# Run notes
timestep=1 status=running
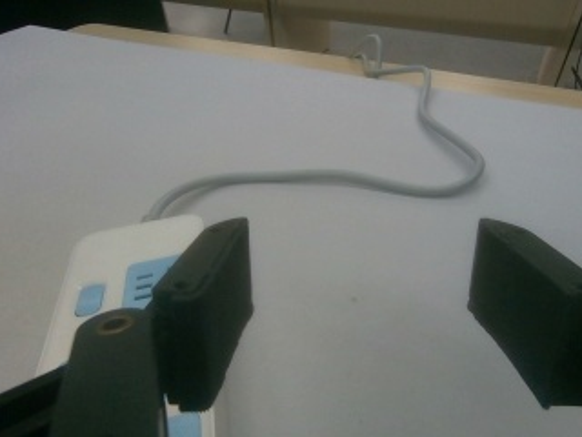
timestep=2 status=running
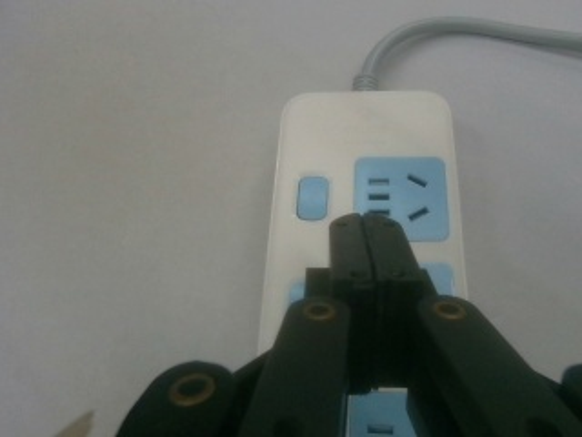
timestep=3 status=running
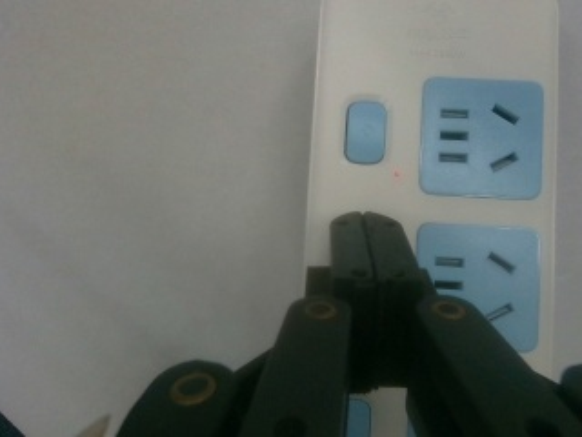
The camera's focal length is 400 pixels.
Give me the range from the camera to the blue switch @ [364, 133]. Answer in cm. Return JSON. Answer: {"estimate_cm": 11.1}
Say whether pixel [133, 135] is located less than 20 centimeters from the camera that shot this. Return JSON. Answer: {"estimate": true}
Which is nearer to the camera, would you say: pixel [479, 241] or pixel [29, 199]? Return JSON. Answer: {"estimate": "pixel [479, 241]"}
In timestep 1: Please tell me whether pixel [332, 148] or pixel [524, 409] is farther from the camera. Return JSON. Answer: {"estimate": "pixel [332, 148]"}
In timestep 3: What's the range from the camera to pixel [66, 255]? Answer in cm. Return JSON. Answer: {"estimate_cm": 14.9}
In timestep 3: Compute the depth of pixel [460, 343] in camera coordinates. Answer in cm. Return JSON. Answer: {"estimate_cm": 6.0}
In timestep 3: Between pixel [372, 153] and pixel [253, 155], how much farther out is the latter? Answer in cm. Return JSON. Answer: {"estimate_cm": 3.4}
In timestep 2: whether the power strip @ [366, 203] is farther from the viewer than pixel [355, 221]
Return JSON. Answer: {"estimate": true}
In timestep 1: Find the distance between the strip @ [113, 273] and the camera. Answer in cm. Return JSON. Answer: {"estimate_cm": 20.6}
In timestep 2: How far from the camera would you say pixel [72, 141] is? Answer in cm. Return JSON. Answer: {"estimate_cm": 21.3}
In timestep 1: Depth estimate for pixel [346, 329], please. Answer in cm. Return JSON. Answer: {"estimate_cm": 20.3}
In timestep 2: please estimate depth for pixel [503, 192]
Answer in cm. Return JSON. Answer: {"estimate_cm": 16.8}
